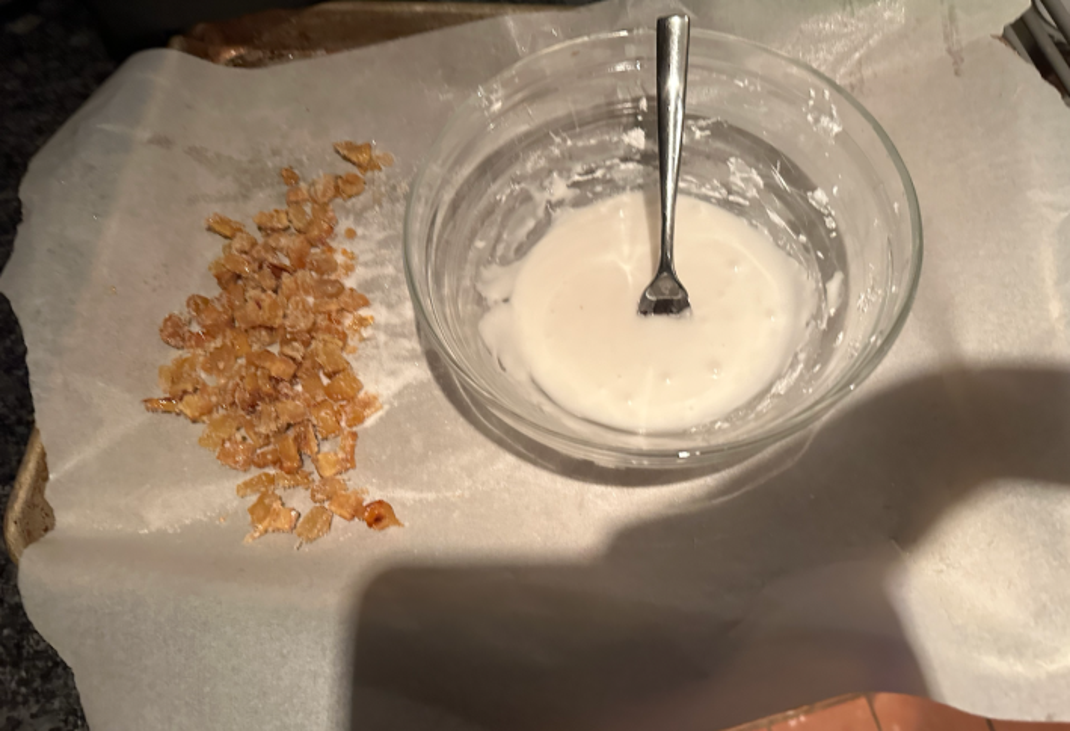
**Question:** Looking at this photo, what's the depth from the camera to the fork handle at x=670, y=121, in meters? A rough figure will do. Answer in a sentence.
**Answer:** Along the camera's viewing axis, the fork handle at x=670, y=121 is 0.40 m out.

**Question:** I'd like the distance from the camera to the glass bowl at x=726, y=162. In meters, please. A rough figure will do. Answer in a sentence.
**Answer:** The range from the camera to the glass bowl at x=726, y=162 is 0.45 m.

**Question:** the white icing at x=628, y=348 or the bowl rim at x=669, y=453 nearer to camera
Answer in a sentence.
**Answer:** Comparing how far the white icing at x=628, y=348 and the bowl rim at x=669, y=453 are from the camera, the nearer is the bowl rim.

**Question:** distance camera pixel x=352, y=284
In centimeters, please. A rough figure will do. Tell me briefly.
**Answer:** The range from the camera to pixel x=352, y=284 is 44 cm.

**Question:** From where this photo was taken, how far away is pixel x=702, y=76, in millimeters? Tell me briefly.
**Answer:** Pixel x=702, y=76 is at a depth of 441 mm.

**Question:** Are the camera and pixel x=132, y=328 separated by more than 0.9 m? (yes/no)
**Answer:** No.

